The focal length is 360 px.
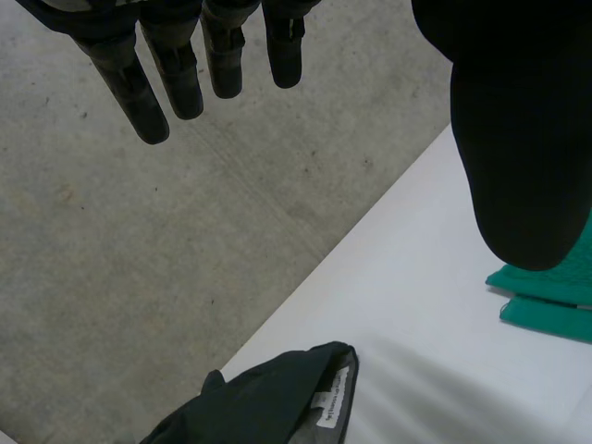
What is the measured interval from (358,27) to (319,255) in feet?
1.631

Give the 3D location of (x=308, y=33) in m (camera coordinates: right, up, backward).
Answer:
(0.024, 0.394, -0.743)

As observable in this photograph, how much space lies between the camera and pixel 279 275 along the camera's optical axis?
70.9 cm

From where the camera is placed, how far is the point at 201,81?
67.6 centimetres

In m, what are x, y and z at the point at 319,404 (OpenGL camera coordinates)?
(0.021, -0.166, -0.333)

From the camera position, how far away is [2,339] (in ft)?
1.890

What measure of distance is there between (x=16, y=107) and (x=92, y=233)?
0.236 metres

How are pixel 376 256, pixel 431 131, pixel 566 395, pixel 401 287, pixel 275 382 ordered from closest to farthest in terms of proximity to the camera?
1. pixel 566 395
2. pixel 275 382
3. pixel 401 287
4. pixel 376 256
5. pixel 431 131

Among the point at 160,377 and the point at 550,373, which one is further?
the point at 160,377

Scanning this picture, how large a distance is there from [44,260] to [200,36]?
48.3 cm

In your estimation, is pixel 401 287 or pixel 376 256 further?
pixel 376 256

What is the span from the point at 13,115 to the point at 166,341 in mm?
457

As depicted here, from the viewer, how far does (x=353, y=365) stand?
0.358 metres

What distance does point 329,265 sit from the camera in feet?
2.208

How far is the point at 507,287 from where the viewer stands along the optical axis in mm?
291

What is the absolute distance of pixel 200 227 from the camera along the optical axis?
66.9 centimetres

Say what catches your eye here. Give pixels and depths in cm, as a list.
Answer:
- white label (335, 400): 33.2 cm

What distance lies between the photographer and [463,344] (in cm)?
28.4
